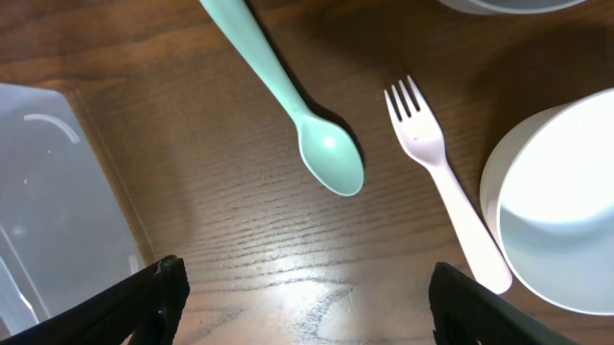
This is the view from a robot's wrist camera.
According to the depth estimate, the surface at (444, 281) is 0.08 m from the camera.
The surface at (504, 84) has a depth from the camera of 0.19 m.
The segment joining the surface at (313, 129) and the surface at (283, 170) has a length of 0.04 m.
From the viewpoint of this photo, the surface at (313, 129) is 0.19 m away.
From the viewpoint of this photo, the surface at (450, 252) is 0.21 m away.
